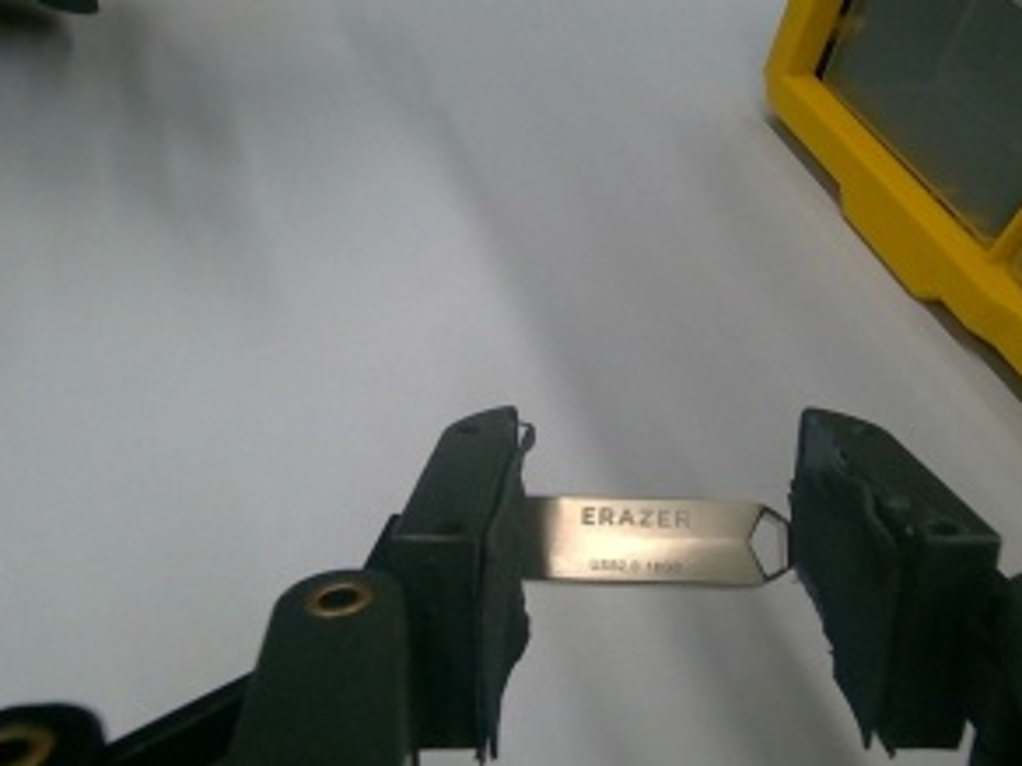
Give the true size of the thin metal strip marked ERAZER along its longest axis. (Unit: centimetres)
3.0 cm.
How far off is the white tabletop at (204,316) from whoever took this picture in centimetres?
21.5 cm.
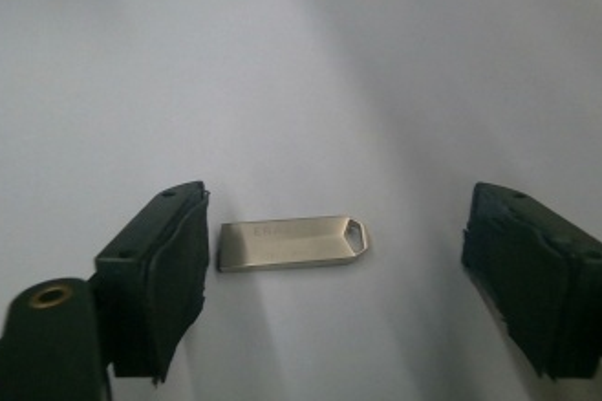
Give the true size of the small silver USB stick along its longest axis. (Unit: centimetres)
4.0 cm.
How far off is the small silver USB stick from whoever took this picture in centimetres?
10.6 cm.
